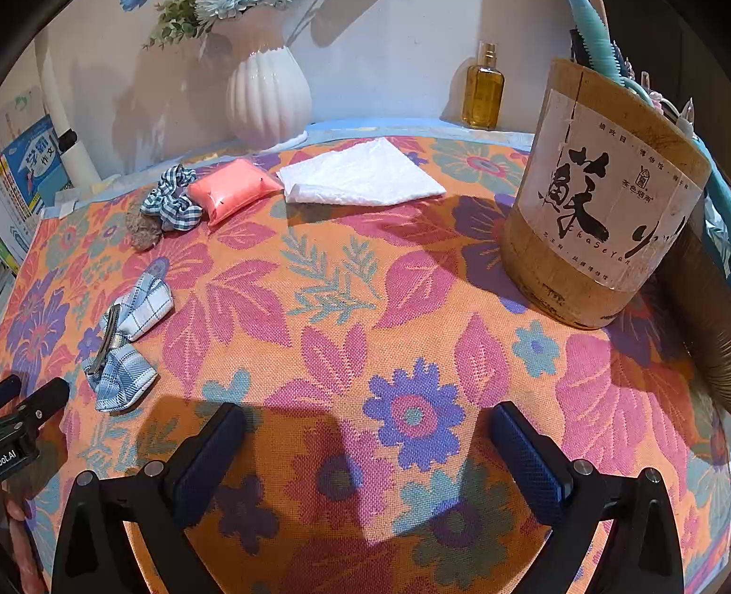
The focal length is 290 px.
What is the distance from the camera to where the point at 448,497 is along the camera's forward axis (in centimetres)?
8.5

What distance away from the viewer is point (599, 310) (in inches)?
4.51

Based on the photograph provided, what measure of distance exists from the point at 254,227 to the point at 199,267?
0.152 ft

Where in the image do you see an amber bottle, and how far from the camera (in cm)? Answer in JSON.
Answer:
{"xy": [483, 93], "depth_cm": 30.1}

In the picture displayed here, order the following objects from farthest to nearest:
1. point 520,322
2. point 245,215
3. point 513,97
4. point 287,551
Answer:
point 513,97 > point 245,215 > point 520,322 > point 287,551

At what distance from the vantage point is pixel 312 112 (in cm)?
34.4

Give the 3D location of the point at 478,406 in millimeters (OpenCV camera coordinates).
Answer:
(47, 44, 107)

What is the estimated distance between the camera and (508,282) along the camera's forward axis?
149 mm

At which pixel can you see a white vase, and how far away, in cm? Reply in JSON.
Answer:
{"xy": [267, 99], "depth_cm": 22.2}

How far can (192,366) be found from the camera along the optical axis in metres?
0.121

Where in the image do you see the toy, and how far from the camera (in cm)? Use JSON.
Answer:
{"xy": [141, 227], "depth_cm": 17.1}

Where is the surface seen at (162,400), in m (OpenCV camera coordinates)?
(-0.099, 0.048, 0.109)

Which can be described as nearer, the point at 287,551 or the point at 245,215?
the point at 287,551

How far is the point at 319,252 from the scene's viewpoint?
0.167m

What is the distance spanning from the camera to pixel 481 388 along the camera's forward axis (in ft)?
0.366

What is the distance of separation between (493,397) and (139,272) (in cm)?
23.8

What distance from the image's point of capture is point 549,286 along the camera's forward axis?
126 mm

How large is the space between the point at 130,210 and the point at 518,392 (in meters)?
0.288

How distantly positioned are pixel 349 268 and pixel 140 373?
0.123m

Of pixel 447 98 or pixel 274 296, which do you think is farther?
pixel 447 98
